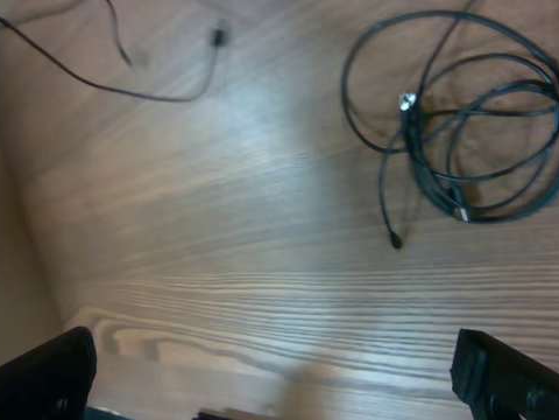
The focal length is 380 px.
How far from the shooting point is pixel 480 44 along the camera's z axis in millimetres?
293

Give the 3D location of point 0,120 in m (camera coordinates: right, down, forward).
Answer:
(-0.572, -0.183, 0.768)

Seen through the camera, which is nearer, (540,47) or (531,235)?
(540,47)

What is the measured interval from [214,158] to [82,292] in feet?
1.526

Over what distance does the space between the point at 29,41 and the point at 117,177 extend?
0.988 ft

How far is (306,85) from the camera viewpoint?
0.381 m

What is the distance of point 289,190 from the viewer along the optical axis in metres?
0.421

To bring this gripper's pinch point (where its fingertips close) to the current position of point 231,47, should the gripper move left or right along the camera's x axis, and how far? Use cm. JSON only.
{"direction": "left", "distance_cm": 5.4}

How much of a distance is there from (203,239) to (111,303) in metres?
0.295

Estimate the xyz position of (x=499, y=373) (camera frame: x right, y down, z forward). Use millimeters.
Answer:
(46, 34, 78)

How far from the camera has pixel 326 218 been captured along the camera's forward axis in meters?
0.402

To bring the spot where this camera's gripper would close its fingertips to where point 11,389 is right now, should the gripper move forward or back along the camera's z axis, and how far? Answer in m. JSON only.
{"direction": "back", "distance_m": 0.030}

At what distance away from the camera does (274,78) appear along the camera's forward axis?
399 mm

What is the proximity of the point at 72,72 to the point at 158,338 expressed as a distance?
451 millimetres

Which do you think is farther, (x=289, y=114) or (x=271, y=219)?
(x=271, y=219)

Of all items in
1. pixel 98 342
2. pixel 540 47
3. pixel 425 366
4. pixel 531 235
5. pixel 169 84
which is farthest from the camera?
pixel 98 342

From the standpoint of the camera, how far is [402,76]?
329 millimetres

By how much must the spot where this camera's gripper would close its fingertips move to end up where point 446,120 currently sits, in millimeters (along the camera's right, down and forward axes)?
(142, -110, 223)

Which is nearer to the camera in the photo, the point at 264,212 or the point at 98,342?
the point at 264,212

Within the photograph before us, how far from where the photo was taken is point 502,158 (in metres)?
0.302

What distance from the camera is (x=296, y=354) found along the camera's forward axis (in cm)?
47.0

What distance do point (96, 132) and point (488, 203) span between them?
0.557 m

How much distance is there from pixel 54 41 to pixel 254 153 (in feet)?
1.407

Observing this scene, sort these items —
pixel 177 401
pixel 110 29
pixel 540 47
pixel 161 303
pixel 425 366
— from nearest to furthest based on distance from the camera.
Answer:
pixel 540 47
pixel 425 366
pixel 110 29
pixel 161 303
pixel 177 401

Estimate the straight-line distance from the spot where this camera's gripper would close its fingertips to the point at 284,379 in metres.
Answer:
0.437

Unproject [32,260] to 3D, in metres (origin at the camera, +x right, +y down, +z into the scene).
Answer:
(-0.530, 0.109, 0.805)

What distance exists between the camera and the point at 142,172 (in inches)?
21.79
